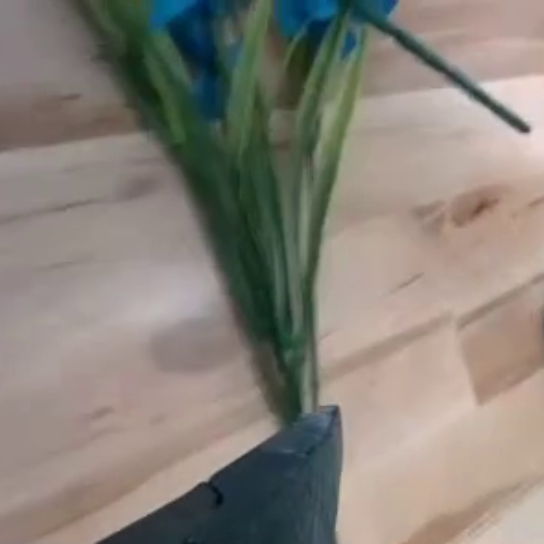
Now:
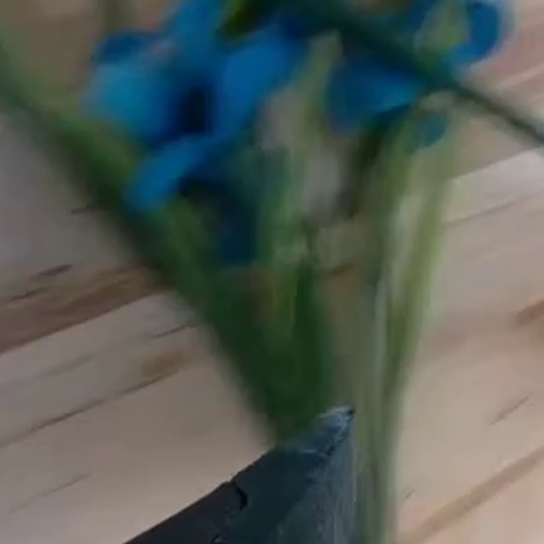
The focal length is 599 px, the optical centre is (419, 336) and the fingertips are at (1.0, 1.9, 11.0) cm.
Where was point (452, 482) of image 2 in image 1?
[361, 332]
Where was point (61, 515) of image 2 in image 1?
[55, 288]
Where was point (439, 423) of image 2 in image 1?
[351, 279]
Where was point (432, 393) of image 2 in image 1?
[344, 252]
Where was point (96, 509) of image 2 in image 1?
[84, 289]
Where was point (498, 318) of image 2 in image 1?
[397, 208]
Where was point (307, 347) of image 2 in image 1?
[254, 189]
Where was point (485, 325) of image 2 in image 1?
[387, 211]
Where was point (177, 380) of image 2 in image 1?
[154, 200]
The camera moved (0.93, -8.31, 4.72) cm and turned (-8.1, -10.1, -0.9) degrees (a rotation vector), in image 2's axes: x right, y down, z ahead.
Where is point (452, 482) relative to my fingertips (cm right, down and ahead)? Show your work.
Same point in image 1: (361, 332)
Lens distortion: small
Without the rotation = (361, 332) rotated by (8.1, 10.1, 0.9) degrees = (468, 246)
Parallax in y = 246 - 482 = -236 px
Pixels from centre = 246 - 336 = -90 px
Depth = (focal length × move down - pixels from centre × move ahead) / parallax = (599 × (-8.31) - (-90) × 4.72) / (-236) = (-4977.69 - (-424.8)) / (-236) = -4552.89 / (-236) = 19.3 cm
Right of the camera = (x - centre x) × depth / focal length = (452 - 419) × 19.3 / 599 = 1.1 cm
Down from the camera = (y - centre y) × depth / focal length = (482 - 336) × 19.3 / 599 = 4.7 cm
From the fingertips = (right, down, depth) - fingertips = (1.1, 4.7, 19.3) - (1.0, 1.9, 11.0) = (0.1, 2.8, 8.3) cm
Between the fingers? no
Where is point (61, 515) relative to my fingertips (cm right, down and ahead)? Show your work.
Same point in image 1: (55, 288)
Lens distortion: small
Without the rotation = (55, 288) rotated by (8.1, 10.1, 0.9) degrees = (182, 204)
Parallax in y = 204 - 515 = -311 px
Pixels from centre = 204 - 336 = -132 px
Depth = (focal length × move down - pixels from centre × move ahead) / parallax = (599 × (-8.31) - (-132) × 4.72) / (-311) = (-4977.69 - (-623.04)) / (-311) = -4354.65 / (-311) = 14.0 cm
Right of the camera = (x - centre x) × depth / focal length = (61 - 419) × 14.0 / 599 = -8.4 cm
Down from the camera = (y - centre y) × depth / focal length = (515 - 336) × 14.0 / 599 = 4.2 cm
From the fingertips = (right, down, depth) - fingertips = (-8.4, 4.2, 14.0) - (1.0, 1.9, 11.0) = (-9.4, 2.3, 3.0) cm
Between the fingers? no
